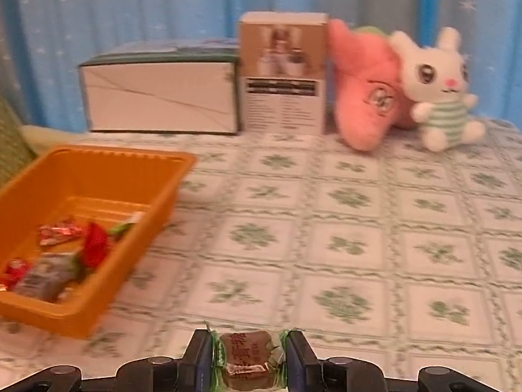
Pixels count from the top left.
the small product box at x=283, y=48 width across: 5 inches
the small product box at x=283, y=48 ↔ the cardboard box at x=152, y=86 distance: 9 inches
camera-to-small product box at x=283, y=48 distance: 24 inches
